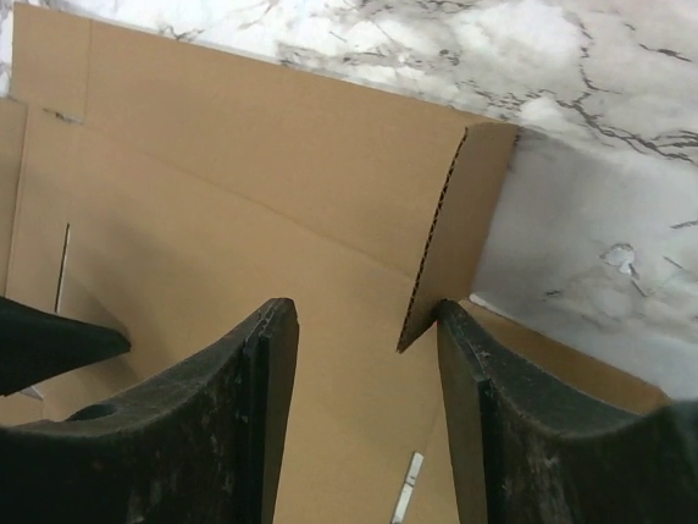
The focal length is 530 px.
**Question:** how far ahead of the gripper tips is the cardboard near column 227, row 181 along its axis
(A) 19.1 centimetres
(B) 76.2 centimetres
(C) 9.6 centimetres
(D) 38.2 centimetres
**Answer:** (C) 9.6 centimetres

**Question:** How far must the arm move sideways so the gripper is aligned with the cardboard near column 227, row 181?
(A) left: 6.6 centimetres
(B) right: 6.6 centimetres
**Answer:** (A) left: 6.6 centimetres

